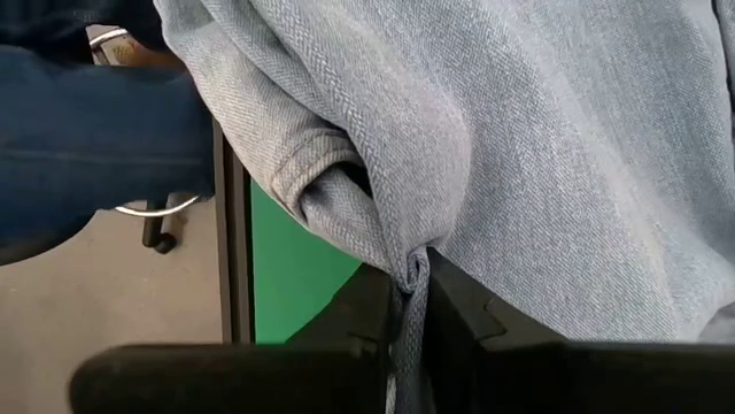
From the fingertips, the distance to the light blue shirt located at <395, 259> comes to 22 millimetres.
